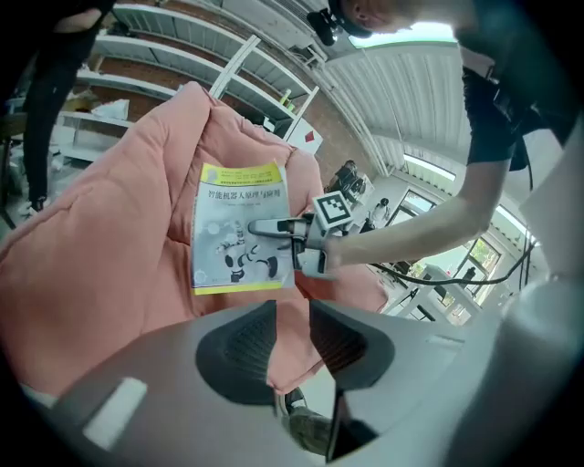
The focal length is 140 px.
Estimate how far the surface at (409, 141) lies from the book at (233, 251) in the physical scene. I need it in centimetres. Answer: 362.6 cm
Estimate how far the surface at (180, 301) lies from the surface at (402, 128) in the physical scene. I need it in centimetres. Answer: 379.2 cm
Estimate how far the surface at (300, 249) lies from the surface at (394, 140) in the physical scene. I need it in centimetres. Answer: 364.3 cm
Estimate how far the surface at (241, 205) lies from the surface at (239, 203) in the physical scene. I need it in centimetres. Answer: 0.5 cm
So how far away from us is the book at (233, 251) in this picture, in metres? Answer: 0.232 m
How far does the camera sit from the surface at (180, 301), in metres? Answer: 0.204 m
